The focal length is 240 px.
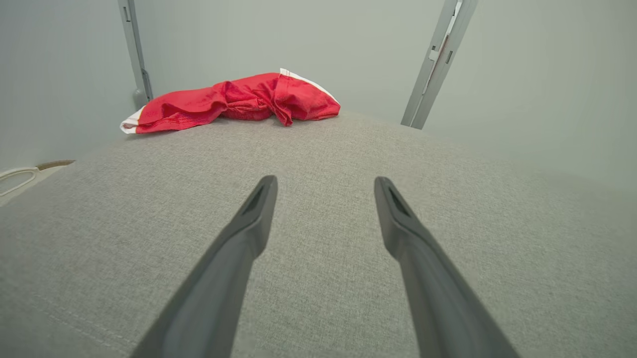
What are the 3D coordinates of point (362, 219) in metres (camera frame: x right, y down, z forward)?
(0.046, 0.051, 0.253)

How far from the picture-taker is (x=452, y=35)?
664 mm

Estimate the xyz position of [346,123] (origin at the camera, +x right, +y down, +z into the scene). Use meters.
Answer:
(0.052, -0.086, 0.441)

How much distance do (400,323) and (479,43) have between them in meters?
0.773

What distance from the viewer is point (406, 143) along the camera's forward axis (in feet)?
1.347

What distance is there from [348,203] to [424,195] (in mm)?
100

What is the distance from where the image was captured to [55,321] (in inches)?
5.96

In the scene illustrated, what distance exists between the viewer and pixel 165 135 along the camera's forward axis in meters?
0.332

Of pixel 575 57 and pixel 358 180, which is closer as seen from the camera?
pixel 358 180

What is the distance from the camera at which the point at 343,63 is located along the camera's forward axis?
76.6 centimetres

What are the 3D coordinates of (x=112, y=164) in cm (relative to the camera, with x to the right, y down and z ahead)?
(-23.6, -0.7, 27.1)

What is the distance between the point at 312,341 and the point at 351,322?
1.27 inches

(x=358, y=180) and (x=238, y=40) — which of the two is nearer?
(x=358, y=180)

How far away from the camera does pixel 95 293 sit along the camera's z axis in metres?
0.168

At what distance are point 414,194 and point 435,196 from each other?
0.027 meters

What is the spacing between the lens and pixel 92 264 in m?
0.182

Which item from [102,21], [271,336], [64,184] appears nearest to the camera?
[271,336]

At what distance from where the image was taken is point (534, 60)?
2.129ft

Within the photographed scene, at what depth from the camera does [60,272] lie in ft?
0.570

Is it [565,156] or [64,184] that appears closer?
[64,184]

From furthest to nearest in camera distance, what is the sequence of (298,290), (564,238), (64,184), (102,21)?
(102,21) > (564,238) > (64,184) > (298,290)

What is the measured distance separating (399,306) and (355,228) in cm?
7.7

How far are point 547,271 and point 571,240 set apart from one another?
3.22 inches
